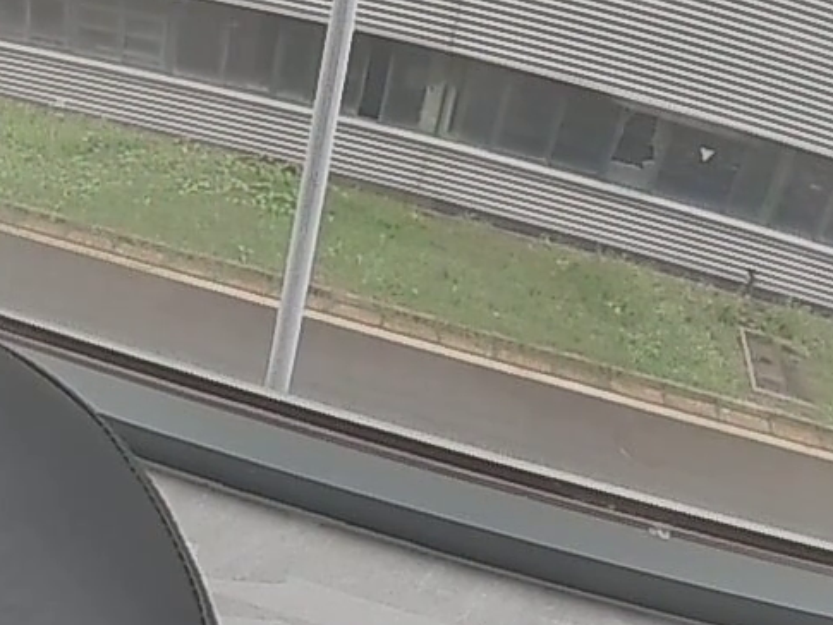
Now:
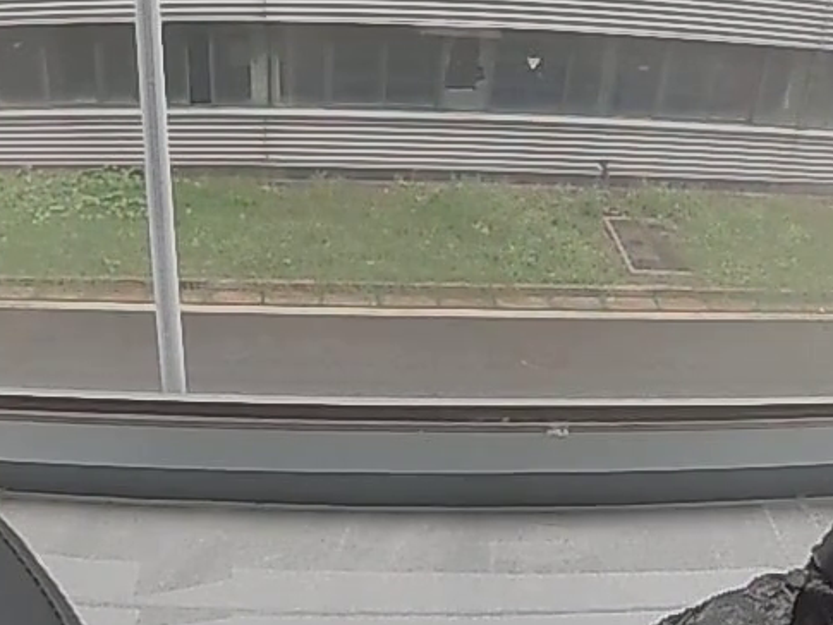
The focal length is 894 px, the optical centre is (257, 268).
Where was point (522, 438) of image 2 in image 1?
[607, 523]
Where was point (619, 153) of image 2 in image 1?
[773, 263]
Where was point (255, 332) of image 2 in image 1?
[368, 353]
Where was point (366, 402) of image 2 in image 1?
[463, 450]
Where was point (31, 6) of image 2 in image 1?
out of view
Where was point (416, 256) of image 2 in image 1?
[549, 318]
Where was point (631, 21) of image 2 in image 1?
[816, 134]
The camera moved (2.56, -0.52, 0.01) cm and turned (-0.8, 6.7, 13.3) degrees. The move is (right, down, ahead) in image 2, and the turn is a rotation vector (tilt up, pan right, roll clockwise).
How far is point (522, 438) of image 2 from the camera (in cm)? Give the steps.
In image 1: (607, 523)
Lens distortion: too large to triangulate
Estimated depth ≈ 81.2 cm
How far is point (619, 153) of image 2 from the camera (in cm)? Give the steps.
In image 1: (773, 263)
Lens distortion: too large to triangulate
Estimated depth ≈ 69.5 cm
